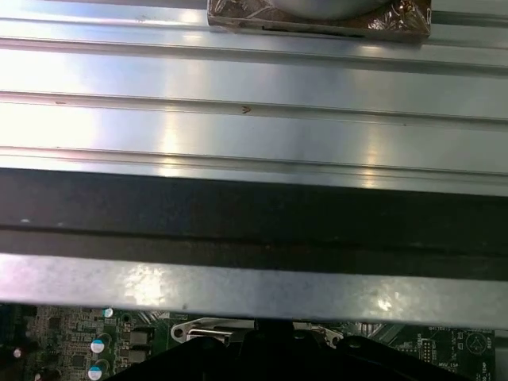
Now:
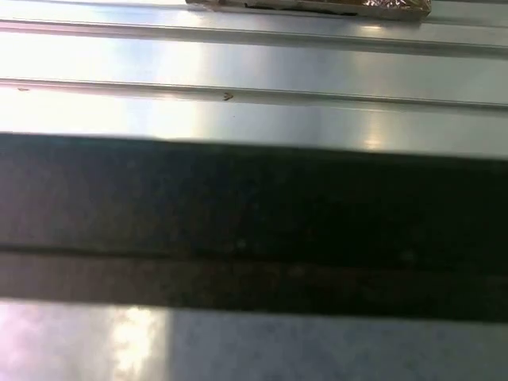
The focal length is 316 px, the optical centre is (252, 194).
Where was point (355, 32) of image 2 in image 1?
[362, 53]
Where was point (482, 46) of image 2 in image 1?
[479, 66]
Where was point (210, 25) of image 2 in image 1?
[229, 45]
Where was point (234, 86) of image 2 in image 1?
[250, 100]
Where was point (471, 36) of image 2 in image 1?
[468, 57]
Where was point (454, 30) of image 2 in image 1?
[452, 51]
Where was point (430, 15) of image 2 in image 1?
[430, 37]
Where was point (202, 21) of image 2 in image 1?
[221, 41]
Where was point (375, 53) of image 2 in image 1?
[380, 72]
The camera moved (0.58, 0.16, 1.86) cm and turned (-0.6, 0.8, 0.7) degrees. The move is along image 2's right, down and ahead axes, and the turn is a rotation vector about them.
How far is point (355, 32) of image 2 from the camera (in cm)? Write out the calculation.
In image 1: (362, 53)
Lens distortion: small
With the camera's turn undone = (362, 53) rotated by (0.6, -0.8, -0.7) degrees = (356, 48)
Disparity in y = 48 - 32 = 16 px
Pixels from centre = 48 - 194 = -146 px
Depth = (focal length · move down - pixels from centre · move ahead) / disparity = (316 · 0.16 - (-146) · 1.86) / 16 = (50.56 - (-271.56)) / 16 = 322.12 / 16 = 20.1 cm
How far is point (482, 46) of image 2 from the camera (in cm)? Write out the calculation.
In image 1: (479, 66)
Lens distortion: small
With the camera's turn undone = (479, 66) rotated by (0.6, -0.8, -0.7) degrees = (472, 61)
Disparity in y = 61 - 46 = 15 px
Pixels from centre = 61 - 194 = -133 px
Depth = (focal length · move down - pixels from centre · move ahead) / disparity = (316 · 0.16 - (-133) · 1.86) / 15 = (50.56 - (-247.38)) / 15 = 297.94 / 15 = 19.9 cm
